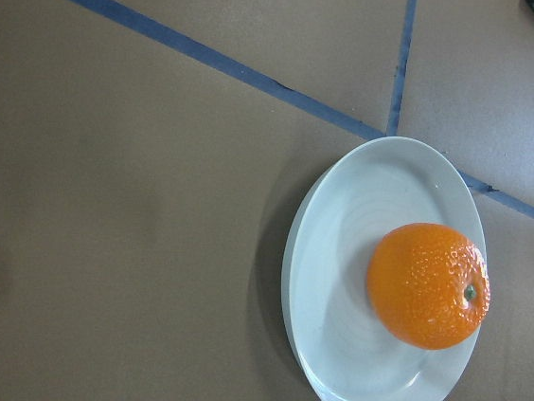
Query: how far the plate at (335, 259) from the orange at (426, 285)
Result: 5.5 cm
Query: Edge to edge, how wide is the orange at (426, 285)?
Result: 7.2 cm
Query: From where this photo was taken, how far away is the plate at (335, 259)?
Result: 28.2 cm
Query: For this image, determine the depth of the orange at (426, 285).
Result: 26.0 cm
